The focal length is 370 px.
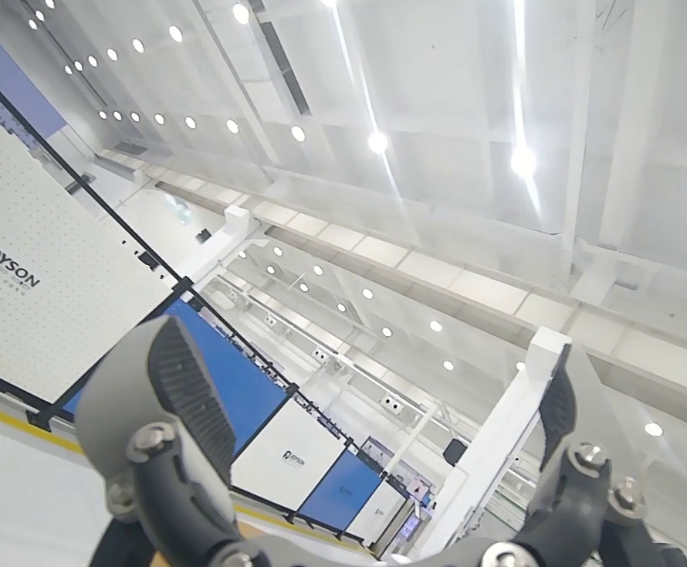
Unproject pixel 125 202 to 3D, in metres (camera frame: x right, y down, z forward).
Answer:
(-8.989, -3.348, 16.130)

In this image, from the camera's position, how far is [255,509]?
3.491 metres

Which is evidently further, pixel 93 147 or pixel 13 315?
pixel 93 147

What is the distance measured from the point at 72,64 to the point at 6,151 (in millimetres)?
19028

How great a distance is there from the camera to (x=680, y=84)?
207.42 inches

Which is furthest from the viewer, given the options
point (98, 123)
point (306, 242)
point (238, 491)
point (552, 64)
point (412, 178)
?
point (98, 123)

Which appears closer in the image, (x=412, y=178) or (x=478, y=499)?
(x=478, y=499)

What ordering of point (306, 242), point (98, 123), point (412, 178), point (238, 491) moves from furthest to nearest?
point (98, 123)
point (306, 242)
point (412, 178)
point (238, 491)

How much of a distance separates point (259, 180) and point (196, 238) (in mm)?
3529

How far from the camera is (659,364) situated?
21.658ft

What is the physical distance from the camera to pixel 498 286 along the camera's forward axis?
30.197 ft

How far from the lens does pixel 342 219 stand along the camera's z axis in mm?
12548

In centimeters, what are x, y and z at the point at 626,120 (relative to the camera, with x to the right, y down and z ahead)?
(484.7, -284.4, 608.2)

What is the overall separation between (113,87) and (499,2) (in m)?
15.258

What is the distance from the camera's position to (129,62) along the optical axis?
14051 mm

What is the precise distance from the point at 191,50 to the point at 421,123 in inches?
296.60

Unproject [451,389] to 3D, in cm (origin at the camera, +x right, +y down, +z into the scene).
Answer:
(361.7, 351.9, 1178.5)

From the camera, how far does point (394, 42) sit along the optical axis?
845.5 cm

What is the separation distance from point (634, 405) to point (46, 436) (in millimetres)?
10125

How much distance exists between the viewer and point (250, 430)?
3242mm

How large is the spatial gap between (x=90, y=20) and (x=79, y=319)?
1596.1 centimetres

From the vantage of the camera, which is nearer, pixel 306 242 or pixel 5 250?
pixel 5 250

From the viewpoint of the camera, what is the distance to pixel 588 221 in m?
7.803
